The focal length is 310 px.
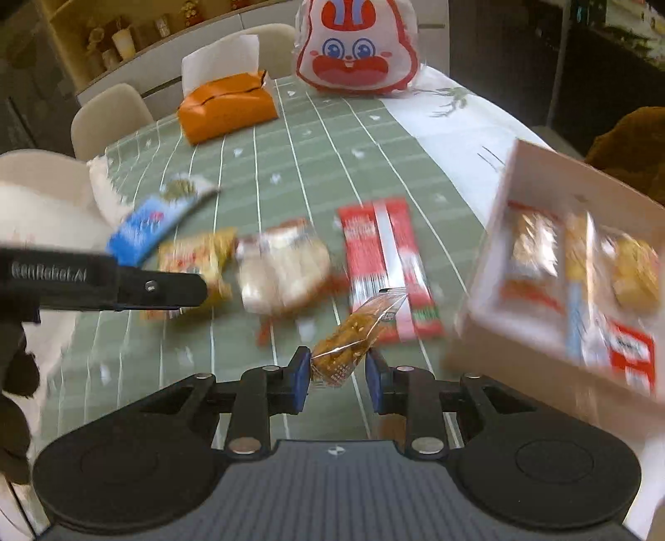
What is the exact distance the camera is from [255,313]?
0.787ft

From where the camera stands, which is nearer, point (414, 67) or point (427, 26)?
point (414, 67)

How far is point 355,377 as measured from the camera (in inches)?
7.85

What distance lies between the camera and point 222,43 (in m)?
0.357

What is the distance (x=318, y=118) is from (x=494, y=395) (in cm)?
44.5

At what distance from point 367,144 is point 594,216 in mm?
275

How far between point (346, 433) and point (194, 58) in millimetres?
548

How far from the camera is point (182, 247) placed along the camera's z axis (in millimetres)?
261

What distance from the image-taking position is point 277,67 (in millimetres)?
829

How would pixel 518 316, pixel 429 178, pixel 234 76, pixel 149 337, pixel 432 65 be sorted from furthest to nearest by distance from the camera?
pixel 432 65 → pixel 234 76 → pixel 429 178 → pixel 149 337 → pixel 518 316

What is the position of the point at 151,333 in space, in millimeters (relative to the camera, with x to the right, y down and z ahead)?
(-168, 49, 244)

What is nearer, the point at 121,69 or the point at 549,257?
the point at 549,257

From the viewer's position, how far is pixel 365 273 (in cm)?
23.5

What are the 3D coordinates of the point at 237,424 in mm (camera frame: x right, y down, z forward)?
(-23, 33, 63)

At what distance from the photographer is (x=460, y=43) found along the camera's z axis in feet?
4.807

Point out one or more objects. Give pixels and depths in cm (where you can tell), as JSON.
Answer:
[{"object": "pink box", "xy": [491, 291], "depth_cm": 21.6}, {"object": "yellow packet", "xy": [195, 257], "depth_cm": 25.0}, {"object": "blue seaweed packet", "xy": [145, 224], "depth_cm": 31.2}, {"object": "red packet", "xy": [387, 266], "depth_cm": 23.5}, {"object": "small clear-wrapped brown snack", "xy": [353, 337]}, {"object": "orange tissue box", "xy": [227, 104], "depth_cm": 40.5}]

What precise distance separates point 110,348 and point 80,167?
53.6 centimetres

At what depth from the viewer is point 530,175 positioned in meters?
0.235
